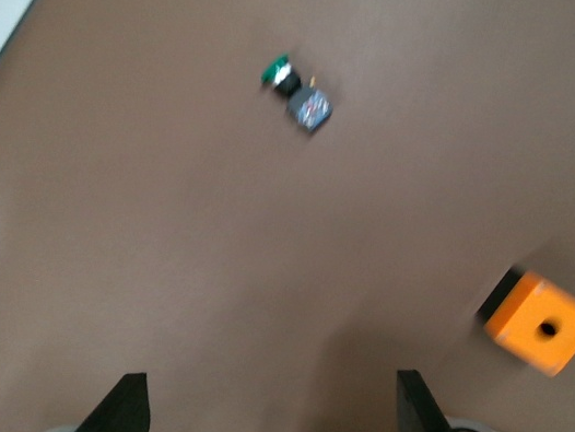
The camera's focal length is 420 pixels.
Between the point at (342, 124) and the point at (100, 422), which is further from where the shot was taken?
[a] the point at (342, 124) [b] the point at (100, 422)
=> a
Range to the point at (505, 333)?
[a] 1.43 m [b] 0.23 m [c] 0.78 m [d] 0.43 m
=> d
Estimate the camera's range to the point at (204, 101).
[a] 0.28 m [b] 0.47 m [c] 0.81 m
=> b
